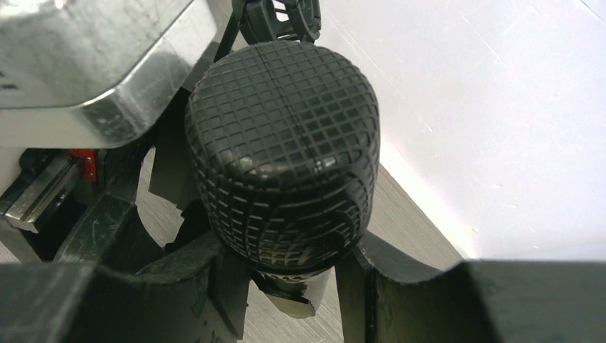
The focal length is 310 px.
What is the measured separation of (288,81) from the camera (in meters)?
0.08

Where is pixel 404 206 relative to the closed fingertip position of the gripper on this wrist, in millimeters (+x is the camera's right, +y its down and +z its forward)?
(189, 36, 398)

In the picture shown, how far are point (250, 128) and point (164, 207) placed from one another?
0.32 m

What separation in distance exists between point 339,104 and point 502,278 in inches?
2.09

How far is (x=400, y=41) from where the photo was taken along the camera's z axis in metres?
0.47

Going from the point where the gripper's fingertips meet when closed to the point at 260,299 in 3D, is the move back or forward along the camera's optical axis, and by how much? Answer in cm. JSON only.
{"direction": "forward", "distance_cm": 21.5}

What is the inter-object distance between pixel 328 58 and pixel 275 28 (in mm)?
113

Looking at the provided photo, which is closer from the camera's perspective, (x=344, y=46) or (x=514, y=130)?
(x=514, y=130)

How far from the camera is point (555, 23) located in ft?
1.17

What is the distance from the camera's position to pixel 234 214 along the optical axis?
0.249 feet

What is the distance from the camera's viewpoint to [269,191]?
0.07m

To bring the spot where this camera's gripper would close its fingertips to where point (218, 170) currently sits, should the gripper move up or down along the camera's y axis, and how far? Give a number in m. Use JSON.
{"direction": "up", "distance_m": 0.019}

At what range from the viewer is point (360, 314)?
3.19 inches

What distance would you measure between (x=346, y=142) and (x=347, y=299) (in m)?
0.06

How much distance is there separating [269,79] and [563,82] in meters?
0.46

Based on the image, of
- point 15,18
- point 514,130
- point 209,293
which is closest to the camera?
point 15,18

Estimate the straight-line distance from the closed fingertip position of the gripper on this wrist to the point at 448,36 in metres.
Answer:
0.41

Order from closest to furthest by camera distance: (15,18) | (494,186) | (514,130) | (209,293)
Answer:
(15,18) < (209,293) < (514,130) < (494,186)

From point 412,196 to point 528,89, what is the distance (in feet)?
0.80

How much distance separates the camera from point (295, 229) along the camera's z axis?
75 millimetres

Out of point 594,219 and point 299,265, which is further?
point 594,219

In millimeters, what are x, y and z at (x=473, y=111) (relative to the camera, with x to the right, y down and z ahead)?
(261, -95, 461)

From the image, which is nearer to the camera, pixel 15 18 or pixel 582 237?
pixel 15 18

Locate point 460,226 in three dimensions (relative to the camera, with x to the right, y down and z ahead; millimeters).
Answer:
(305, 96, 582)

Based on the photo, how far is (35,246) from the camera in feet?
0.34

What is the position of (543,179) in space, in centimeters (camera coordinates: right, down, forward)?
(36.0, 0.6, 45.1)

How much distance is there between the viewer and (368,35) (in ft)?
1.62
